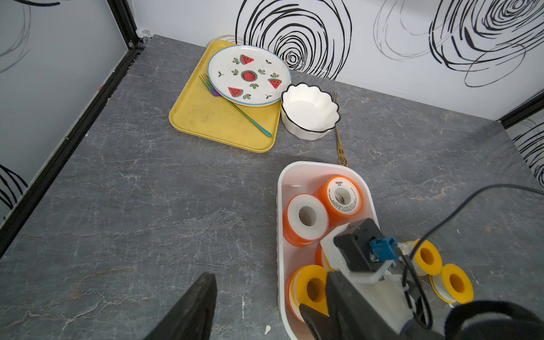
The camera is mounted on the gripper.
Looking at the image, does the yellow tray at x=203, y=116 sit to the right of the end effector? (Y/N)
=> N
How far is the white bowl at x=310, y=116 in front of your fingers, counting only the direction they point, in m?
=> about 0.412 m
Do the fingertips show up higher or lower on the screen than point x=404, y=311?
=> higher
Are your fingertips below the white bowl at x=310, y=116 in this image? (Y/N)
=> Y
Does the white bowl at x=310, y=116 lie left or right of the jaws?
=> right
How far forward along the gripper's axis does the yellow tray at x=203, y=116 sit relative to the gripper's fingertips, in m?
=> about 0.358 m
